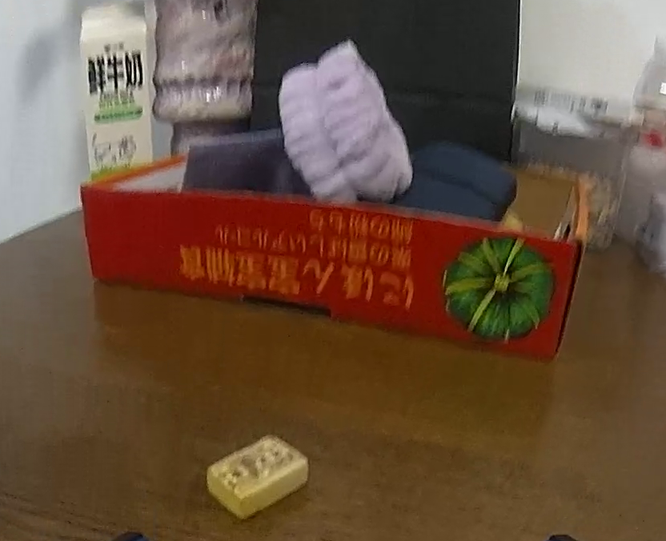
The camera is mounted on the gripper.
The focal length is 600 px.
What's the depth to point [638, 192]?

531mm

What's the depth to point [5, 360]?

306mm

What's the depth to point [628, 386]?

286mm

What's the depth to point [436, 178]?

365mm

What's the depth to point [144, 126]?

609mm

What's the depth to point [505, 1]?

470mm

